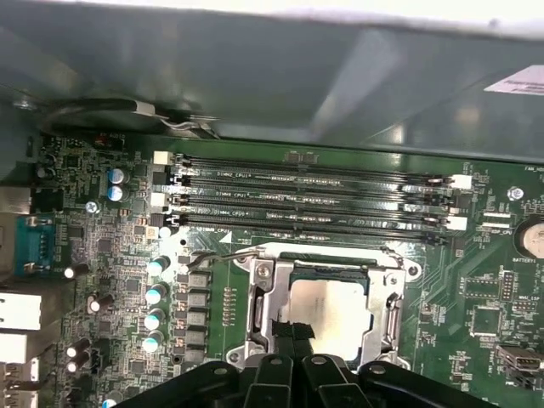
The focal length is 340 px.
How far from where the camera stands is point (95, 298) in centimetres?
18.3

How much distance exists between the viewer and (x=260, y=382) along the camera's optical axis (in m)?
0.097

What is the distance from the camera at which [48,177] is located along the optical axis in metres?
0.181

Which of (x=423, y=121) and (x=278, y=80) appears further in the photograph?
(x=423, y=121)

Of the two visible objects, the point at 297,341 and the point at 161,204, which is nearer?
the point at 297,341

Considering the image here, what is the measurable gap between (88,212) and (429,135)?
0.176m

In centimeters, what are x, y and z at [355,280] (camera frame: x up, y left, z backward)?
(-3.8, -4.6, -18.2)

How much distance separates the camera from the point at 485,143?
145mm

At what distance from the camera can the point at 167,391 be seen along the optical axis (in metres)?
0.092

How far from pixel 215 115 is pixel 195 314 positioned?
10.5 cm

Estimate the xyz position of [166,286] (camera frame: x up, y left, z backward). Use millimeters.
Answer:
(-44, 58, -188)

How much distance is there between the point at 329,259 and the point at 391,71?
0.403 feet

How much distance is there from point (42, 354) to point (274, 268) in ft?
0.426

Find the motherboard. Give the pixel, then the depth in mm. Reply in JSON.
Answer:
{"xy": [103, 256], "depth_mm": 186}

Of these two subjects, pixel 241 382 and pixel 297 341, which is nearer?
pixel 241 382

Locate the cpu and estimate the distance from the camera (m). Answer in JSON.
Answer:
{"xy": [340, 315], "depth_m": 0.182}

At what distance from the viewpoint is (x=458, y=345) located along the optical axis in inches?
7.54

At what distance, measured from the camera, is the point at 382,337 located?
0.183m

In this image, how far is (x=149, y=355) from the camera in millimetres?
190
